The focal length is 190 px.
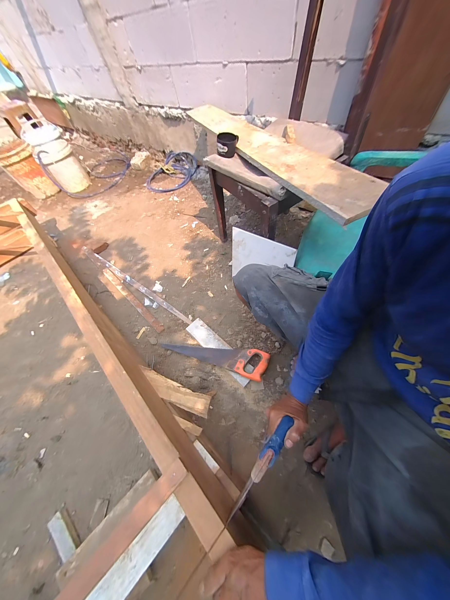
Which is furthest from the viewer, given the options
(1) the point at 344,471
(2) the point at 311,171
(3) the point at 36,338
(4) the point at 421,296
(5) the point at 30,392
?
(3) the point at 36,338

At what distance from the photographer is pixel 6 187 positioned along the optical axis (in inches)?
67.45

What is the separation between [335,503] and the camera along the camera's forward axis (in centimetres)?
43.2

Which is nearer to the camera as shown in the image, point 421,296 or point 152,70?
point 421,296

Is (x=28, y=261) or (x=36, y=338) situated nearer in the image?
(x=36, y=338)

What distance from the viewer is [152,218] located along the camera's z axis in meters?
1.35

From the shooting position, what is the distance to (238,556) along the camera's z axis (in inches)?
12.04

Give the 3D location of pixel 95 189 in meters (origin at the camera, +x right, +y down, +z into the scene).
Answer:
(-1.072, -0.915, 1.596)

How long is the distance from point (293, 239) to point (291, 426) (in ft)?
2.99

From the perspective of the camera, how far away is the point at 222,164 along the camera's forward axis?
29.14 inches

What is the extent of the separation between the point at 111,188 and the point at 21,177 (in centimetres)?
61.5

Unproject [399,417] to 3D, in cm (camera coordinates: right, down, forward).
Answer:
(34.9, 23.5, 38.6)

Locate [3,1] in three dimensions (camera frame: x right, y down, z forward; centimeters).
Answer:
(-151.4, -204.4, 131.7)

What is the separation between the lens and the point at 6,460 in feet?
2.18

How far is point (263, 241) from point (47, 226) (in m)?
1.61

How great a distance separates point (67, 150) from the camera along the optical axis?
1.48 meters

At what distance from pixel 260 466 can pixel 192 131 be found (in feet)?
5.85

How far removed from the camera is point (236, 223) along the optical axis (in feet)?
3.99

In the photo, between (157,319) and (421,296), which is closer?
(421,296)

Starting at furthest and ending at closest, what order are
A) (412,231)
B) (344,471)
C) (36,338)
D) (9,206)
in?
(9,206)
(36,338)
(344,471)
(412,231)

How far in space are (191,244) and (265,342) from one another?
0.74 metres

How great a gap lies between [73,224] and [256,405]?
1679 millimetres

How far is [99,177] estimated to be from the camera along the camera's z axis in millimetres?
1704
